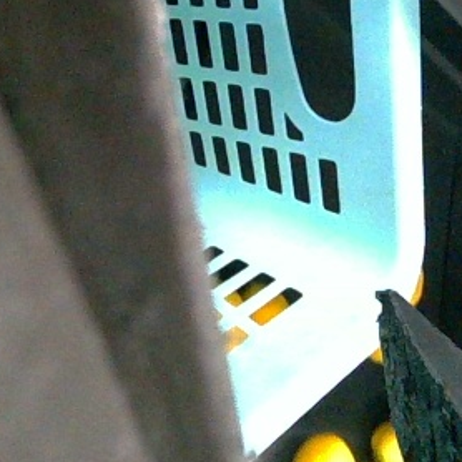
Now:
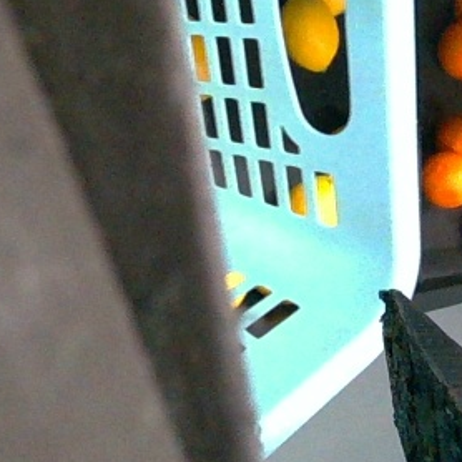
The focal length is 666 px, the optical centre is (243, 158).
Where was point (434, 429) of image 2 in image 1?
on the gripper
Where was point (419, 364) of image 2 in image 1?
on the gripper
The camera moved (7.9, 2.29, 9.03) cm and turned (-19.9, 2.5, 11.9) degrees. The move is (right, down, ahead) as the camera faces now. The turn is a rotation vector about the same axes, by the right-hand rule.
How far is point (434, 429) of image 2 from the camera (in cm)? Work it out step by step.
In image 1: it moves with the camera, so can't triangulate
Depth ≈ 8.0 cm
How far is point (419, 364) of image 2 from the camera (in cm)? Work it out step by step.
In image 1: it moves with the camera, so can't triangulate
Depth ≈ 8.5 cm
